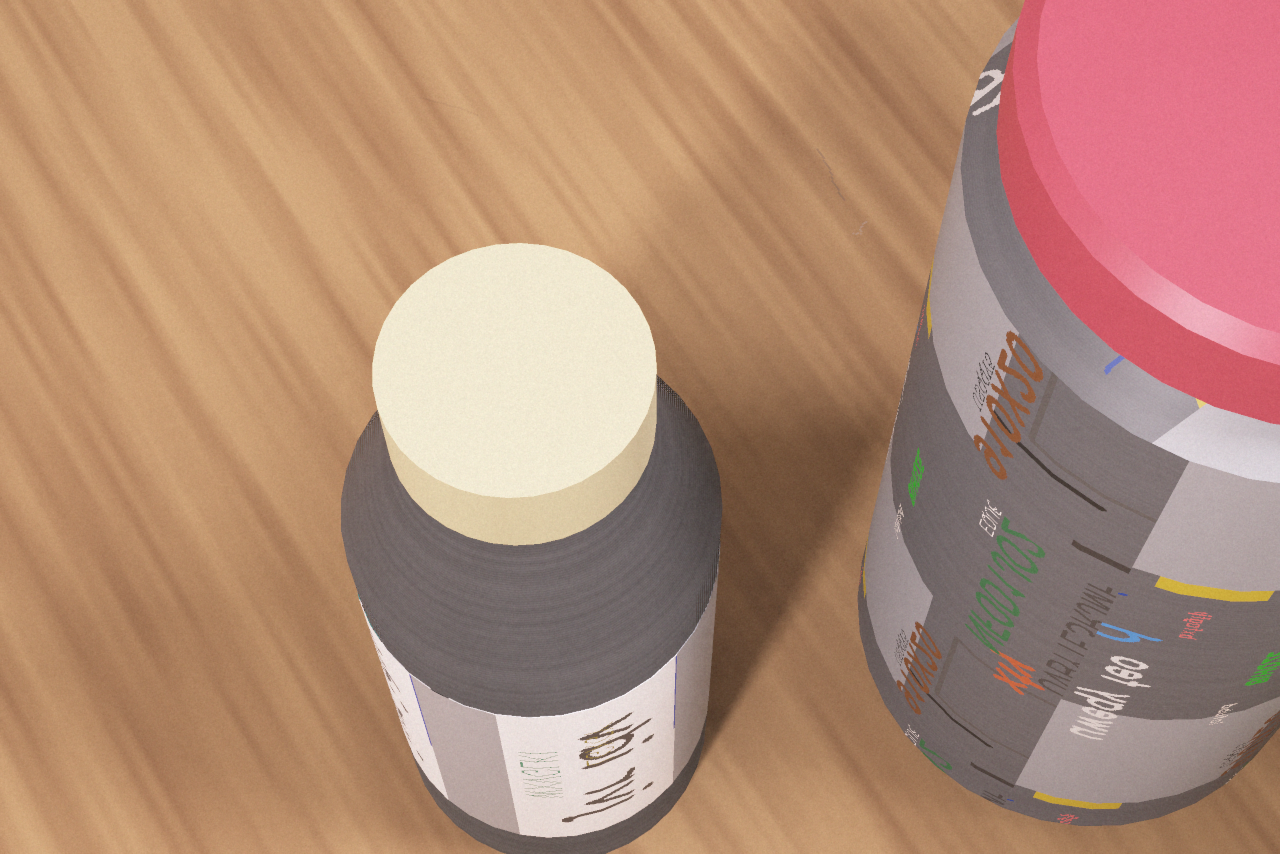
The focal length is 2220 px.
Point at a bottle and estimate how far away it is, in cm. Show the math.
Position in the image: (536, 551)
Endpoints: (345, 548), (719, 548)
Size in the image = 719 - 345 = 374 px
Physical size ≈ 4.4 cm
Depth = focal length · physical size / size in the image = 2220 · 4.4 / 374 = 26.1 cm
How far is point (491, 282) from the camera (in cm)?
23.8
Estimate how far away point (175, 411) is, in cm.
36.5
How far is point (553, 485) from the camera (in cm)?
22.8
